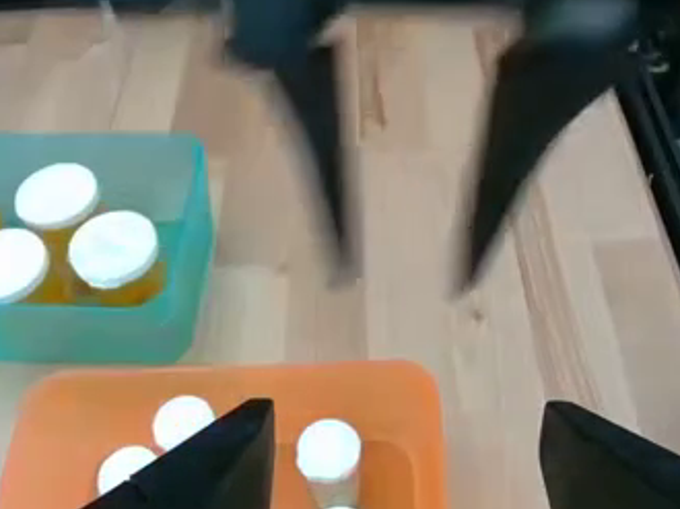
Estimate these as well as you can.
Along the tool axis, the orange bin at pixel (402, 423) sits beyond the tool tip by 7.7 inches.
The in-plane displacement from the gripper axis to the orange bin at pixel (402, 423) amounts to 0.7 inches right and 4.0 inches down.
